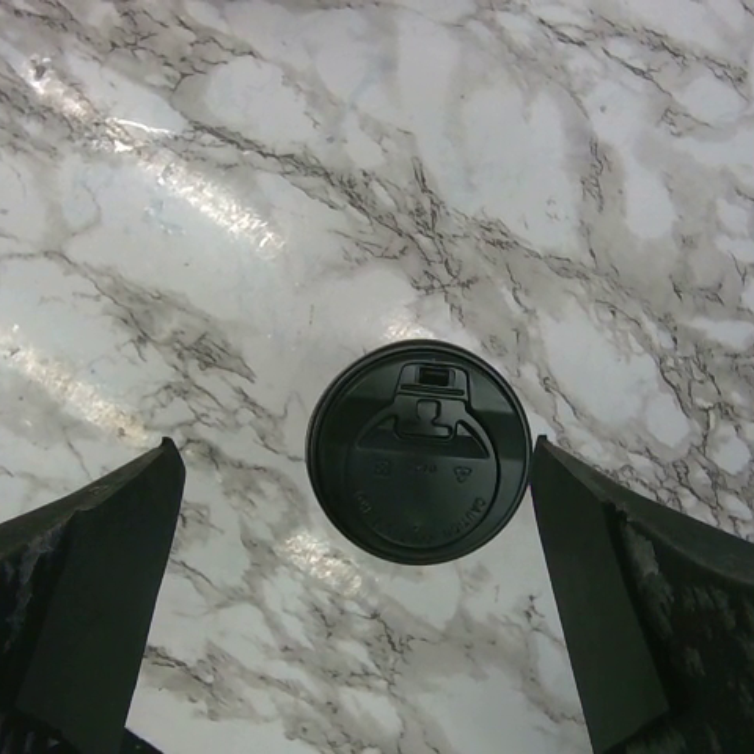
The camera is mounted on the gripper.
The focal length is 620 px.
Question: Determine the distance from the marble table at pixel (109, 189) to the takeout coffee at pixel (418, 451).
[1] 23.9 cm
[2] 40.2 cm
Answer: [1]

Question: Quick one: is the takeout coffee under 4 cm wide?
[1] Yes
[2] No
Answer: [2]

